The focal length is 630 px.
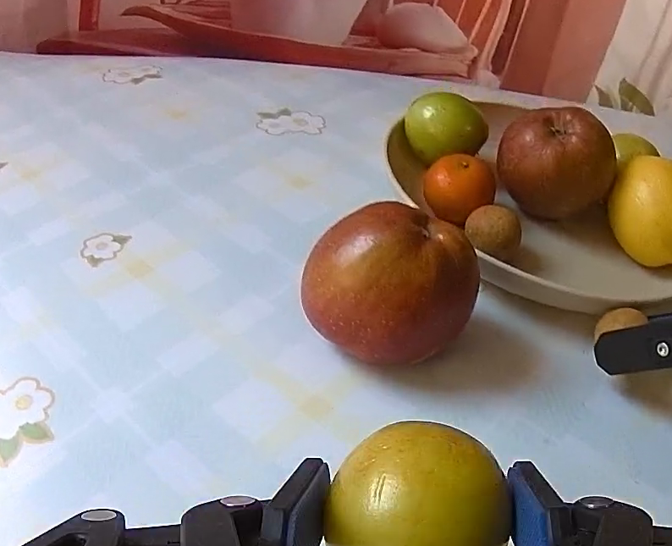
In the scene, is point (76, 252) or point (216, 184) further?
point (216, 184)

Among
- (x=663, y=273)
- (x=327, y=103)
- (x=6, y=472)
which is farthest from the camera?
(x=327, y=103)

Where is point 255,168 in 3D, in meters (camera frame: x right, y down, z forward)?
(-0.046, -0.058, 0.352)

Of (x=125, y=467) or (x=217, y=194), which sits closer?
(x=125, y=467)

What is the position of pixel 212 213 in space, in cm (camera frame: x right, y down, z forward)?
(-6.3, -3.0, 31.6)

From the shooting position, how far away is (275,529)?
4.06 inches

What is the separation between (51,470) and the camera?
0.197 m

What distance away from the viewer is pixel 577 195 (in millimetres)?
312

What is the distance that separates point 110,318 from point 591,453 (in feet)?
0.669

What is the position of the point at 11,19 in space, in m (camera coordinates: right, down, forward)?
(-0.321, -0.249, 0.527)

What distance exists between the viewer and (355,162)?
372mm

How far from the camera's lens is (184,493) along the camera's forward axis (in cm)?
19.9

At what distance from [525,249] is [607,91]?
423 millimetres

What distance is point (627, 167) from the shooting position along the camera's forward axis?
0.319m

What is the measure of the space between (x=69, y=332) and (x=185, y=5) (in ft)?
1.358

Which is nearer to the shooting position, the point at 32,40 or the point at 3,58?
the point at 3,58

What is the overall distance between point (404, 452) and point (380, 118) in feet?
1.073

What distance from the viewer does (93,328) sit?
249 millimetres

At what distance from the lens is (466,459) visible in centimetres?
12.7

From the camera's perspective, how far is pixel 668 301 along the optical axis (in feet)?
1.026

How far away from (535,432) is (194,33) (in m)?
0.495

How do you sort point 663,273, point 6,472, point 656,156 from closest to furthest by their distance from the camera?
point 6,472
point 663,273
point 656,156

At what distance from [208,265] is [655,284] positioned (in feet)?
0.758
